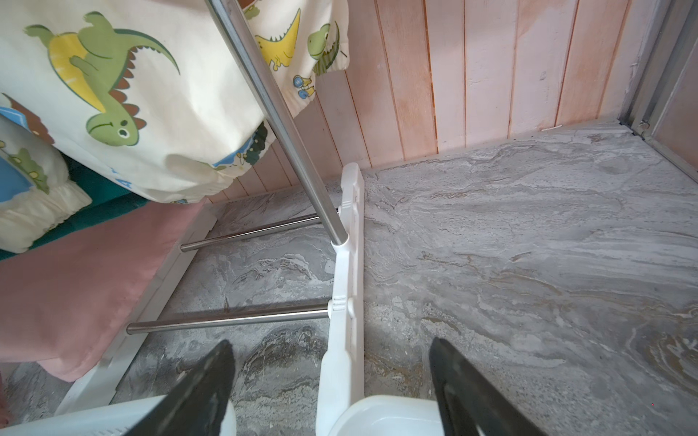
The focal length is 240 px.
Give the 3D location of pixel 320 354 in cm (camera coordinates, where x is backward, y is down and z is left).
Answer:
(-28.9, 15.5, 1.7)

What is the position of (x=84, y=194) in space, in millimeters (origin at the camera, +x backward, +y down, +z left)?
(-237, -19, 243)

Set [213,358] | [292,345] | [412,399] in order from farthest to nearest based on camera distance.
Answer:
[292,345] > [412,399] > [213,358]

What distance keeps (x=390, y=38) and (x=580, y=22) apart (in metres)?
0.25

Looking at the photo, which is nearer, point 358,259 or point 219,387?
point 219,387

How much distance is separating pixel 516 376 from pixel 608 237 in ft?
0.61

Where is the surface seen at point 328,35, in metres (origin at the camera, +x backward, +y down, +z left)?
(-0.252, -0.173, 0.006)

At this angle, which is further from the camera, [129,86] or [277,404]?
[277,404]

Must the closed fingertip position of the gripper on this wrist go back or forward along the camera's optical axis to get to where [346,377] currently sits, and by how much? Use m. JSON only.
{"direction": "forward", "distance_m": 0.128}

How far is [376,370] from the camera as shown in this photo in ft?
0.84

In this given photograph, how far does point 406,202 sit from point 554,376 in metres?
0.26

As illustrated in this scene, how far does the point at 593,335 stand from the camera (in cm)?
21.3

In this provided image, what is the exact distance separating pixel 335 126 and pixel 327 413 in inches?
16.93

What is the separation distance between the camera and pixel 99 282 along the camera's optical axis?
32.4 cm

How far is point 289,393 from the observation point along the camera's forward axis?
27.3cm

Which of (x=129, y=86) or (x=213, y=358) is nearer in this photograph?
(x=213, y=358)

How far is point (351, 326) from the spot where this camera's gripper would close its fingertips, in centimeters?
18.2

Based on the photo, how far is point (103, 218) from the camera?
26.5 centimetres

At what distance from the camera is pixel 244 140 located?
8.72 inches

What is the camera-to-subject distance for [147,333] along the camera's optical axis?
0.41 meters

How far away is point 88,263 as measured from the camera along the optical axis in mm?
320

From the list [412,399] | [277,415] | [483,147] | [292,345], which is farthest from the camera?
[483,147]

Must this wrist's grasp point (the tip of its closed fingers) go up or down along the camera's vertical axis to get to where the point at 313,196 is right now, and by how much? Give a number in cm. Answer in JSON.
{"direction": "up", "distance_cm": 7.0}

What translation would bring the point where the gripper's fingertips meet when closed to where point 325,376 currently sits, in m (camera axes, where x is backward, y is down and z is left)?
(-0.135, 0.091, 0.010)

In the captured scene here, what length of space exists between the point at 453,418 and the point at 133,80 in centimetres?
26.3

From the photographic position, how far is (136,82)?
7.13 inches

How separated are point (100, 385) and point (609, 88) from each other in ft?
2.77
